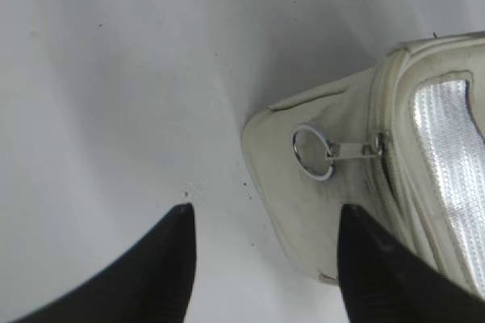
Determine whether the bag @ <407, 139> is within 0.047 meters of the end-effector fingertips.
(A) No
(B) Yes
A

